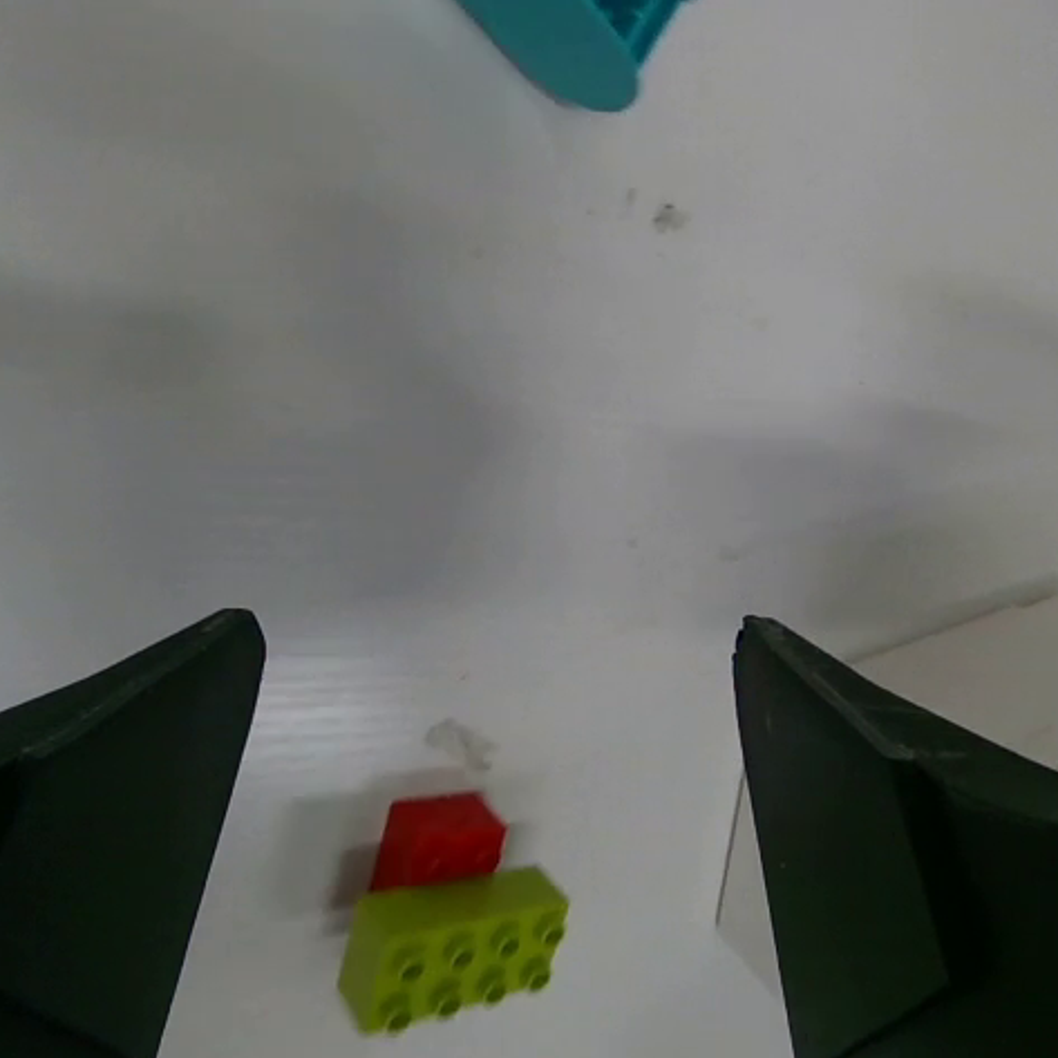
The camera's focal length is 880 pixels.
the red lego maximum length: 38 millimeters
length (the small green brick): 66 millimeters
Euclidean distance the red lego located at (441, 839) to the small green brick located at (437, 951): 30 millimeters
